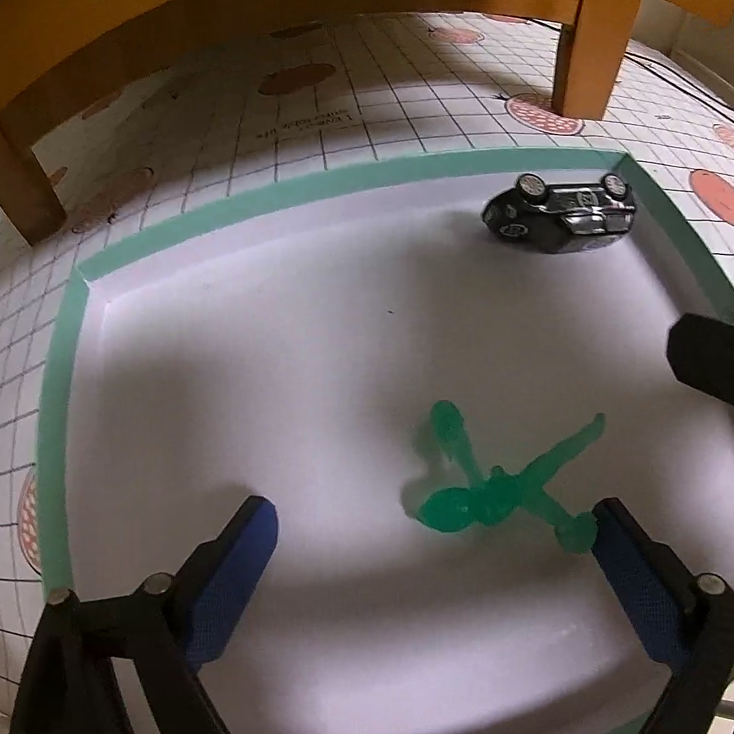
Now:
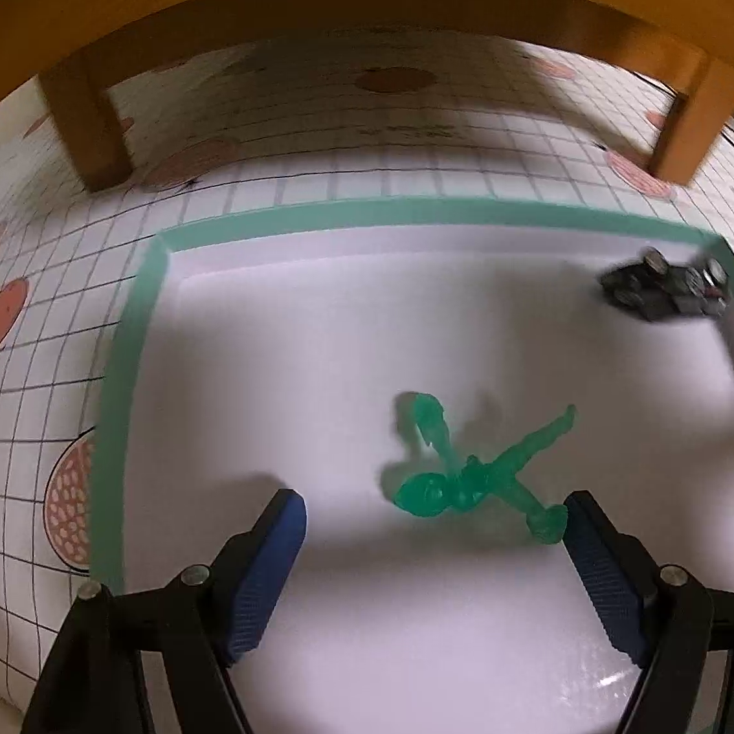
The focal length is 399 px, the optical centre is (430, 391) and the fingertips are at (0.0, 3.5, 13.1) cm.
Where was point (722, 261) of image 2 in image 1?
[623, 176]
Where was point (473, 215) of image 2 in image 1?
[357, 182]
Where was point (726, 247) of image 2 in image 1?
[633, 164]
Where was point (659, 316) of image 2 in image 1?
[558, 244]
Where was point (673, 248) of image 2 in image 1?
[567, 173]
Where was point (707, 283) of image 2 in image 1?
[604, 199]
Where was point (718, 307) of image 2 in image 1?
[622, 222]
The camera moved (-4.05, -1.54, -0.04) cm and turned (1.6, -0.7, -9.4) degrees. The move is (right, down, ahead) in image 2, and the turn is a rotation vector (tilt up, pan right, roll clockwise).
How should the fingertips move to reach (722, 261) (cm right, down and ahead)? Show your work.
Same point in image 1: (623, 176)
Lens distortion: too large to triangulate
Depth ≈ 17.6 cm
Right of the camera ≈ 16.8 cm
Down from the camera ≈ -7.5 cm
Offset = (right, down, depth) - fingertips = (16.8, -7.5, 17.6) - (0.0, 3.5, 13.1) = (16.8, -11.0, 4.5) cm
Is that point where the fingertips would close? no
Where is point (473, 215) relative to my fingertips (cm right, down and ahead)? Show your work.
Same point in image 1: (357, 182)
Lens distortion: too large to triangulate
Depth ≈ 16.0 cm
Right of the camera ≈ 1.8 cm
Down from the camera ≈ -7.7 cm
Offset = (right, down, depth) - fingertips = (1.8, -7.7, 16.0) - (0.0, 3.5, 13.1) = (1.8, -11.2, 2.9) cm
Is that point where the fingertips would close? no
